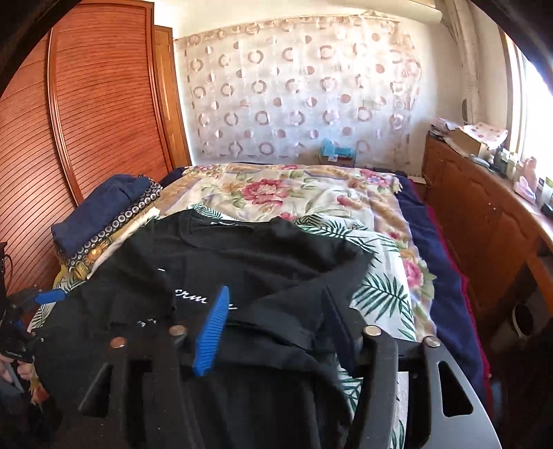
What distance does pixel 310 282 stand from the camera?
0.268 meters

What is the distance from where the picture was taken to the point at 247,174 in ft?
4.033

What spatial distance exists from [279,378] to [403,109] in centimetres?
198.1

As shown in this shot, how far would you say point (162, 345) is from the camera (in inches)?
2.55

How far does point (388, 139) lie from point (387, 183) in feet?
2.599

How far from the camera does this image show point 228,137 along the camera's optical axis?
6.210 feet

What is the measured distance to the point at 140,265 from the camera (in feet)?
1.047

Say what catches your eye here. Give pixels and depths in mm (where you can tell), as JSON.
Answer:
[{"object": "wooden cabinet", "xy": [484, 235]}, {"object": "floral bedspread", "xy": [283, 193], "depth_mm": 1018}]

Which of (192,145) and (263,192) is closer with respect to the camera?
(263,192)

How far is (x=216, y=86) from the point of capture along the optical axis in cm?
158.0

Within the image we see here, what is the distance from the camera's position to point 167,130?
1.081 metres

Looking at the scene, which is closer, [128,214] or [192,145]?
[128,214]

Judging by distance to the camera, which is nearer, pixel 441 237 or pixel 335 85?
pixel 441 237

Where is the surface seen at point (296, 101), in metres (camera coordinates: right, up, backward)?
(0.174, 1.149, -1.571)

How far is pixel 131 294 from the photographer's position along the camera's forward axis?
0.289 metres

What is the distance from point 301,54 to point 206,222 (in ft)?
5.639

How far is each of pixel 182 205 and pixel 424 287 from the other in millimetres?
1029

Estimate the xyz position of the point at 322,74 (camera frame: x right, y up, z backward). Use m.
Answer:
(0.384, 1.325, -1.365)
